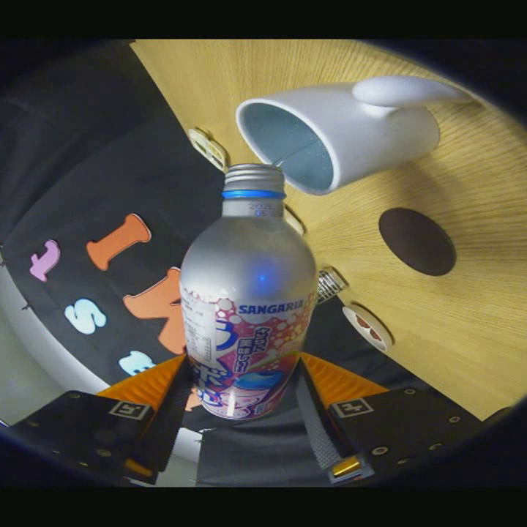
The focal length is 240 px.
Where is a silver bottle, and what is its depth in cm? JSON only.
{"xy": [247, 293], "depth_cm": 8.8}
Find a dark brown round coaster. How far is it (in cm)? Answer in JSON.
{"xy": [416, 242], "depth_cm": 18.6}
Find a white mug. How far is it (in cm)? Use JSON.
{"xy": [346, 132], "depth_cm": 6.7}
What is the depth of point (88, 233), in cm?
84.0
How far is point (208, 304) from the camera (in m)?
0.09
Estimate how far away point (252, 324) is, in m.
0.09
